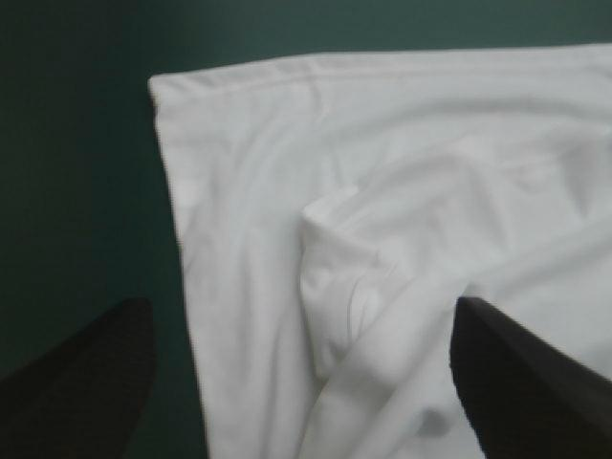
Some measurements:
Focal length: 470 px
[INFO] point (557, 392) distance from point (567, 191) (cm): 31
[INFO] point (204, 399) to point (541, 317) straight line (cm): 21
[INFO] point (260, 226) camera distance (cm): 31
